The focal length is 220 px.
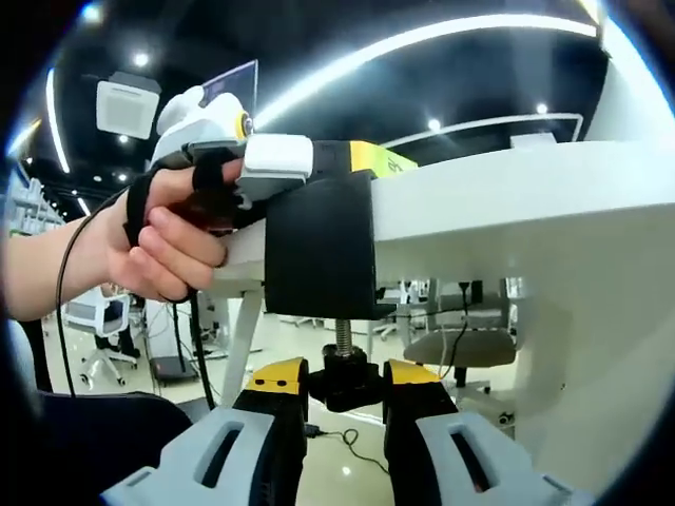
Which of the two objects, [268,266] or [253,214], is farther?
[253,214]

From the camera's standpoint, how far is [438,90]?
2036mm

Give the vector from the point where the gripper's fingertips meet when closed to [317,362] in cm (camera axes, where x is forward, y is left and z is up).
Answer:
(181.8, 29.6, -98.1)

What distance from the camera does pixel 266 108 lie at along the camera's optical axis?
7.638 ft

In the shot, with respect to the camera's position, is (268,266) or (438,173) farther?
(268,266)

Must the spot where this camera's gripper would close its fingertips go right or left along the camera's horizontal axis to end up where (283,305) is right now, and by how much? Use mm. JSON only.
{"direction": "left", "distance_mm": 37}

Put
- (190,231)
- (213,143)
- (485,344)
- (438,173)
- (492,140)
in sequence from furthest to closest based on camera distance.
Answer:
(492,140) → (485,344) → (190,231) → (213,143) → (438,173)

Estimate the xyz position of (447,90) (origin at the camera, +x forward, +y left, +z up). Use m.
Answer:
(2.008, -1.239, 2.033)

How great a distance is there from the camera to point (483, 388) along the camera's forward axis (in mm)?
950

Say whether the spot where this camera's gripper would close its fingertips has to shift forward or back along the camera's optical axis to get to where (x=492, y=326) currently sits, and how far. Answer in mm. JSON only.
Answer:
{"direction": "forward", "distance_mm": 888}

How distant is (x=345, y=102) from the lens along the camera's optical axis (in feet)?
7.818

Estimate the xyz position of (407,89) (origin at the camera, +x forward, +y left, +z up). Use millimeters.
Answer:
(2103, -729, 2009)

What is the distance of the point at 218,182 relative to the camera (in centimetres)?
8.9

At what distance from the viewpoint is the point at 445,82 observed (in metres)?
1.900

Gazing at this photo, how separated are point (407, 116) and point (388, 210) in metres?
3.212

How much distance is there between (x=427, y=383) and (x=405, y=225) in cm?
6.4

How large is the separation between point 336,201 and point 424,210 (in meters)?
0.031

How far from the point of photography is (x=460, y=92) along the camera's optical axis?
1.986 metres

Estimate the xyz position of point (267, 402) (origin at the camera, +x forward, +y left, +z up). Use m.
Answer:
(0.064, 0.029, -0.053)

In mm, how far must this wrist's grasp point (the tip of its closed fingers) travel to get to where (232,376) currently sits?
616

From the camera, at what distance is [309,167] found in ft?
0.303

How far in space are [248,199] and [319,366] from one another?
2055 millimetres

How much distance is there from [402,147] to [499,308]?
9.575 feet

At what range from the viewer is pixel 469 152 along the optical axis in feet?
10.011

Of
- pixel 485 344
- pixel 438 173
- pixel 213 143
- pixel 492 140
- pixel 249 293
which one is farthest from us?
pixel 492 140

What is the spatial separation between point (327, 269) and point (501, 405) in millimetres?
1310

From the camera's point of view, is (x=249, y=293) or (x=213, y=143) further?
(x=249, y=293)
